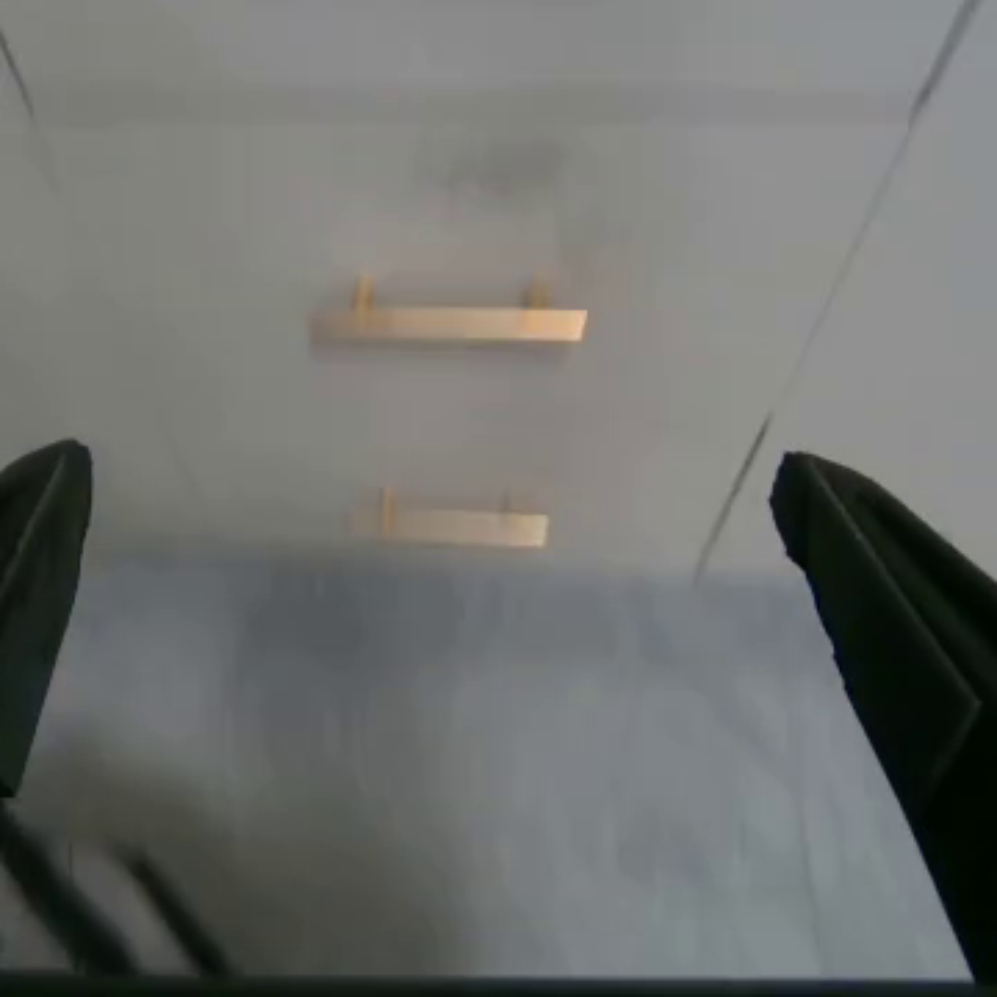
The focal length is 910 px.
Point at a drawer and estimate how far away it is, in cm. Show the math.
Position in the image: (120, 59)
Endpoints: (18, 63), (929, 63)
Apparent span = 929 − 18 = 911 px
Real span ≈ 37.2 cm
Distance from the camera = focal length × real span / apparent span = 910 × 37.2 / 911 = 37.2 cm
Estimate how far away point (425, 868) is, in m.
0.720
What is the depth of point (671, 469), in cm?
60.6
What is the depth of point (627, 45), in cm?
35.5
